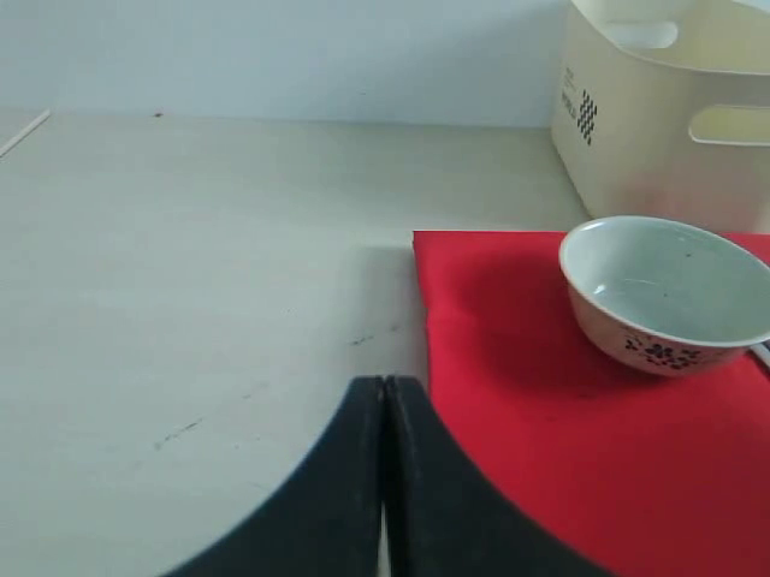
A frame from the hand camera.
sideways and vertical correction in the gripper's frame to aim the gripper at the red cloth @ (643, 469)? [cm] right 13.0 centimeters, down 13.4 centimeters
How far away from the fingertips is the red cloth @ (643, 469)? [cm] 23.7 centimeters
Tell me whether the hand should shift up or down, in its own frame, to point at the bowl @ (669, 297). down
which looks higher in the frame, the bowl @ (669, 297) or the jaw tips the bowl @ (669, 297)
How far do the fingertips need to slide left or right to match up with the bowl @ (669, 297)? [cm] right 18.8 centimeters
